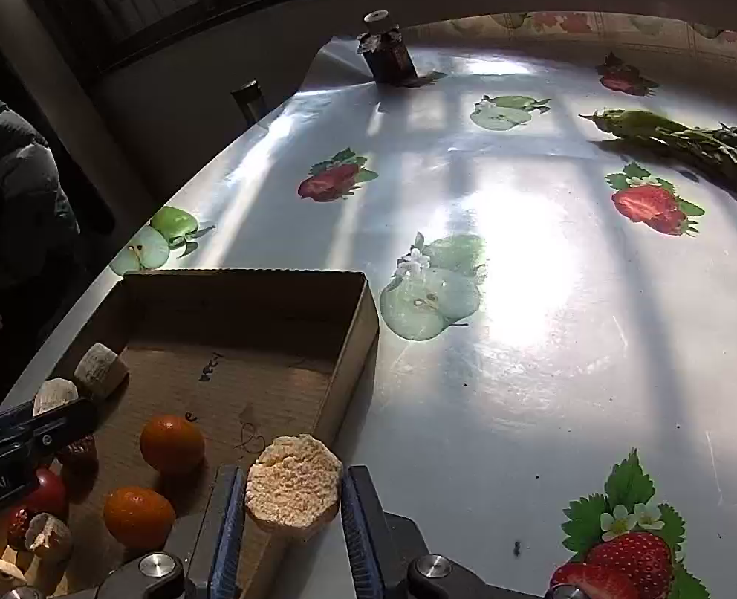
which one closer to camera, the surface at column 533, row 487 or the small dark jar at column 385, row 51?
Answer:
The surface at column 533, row 487.
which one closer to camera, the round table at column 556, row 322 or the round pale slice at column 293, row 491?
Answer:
The round pale slice.
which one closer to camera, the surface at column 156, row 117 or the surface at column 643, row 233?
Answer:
The surface at column 643, row 233.
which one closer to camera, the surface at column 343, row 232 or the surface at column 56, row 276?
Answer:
The surface at column 343, row 232.
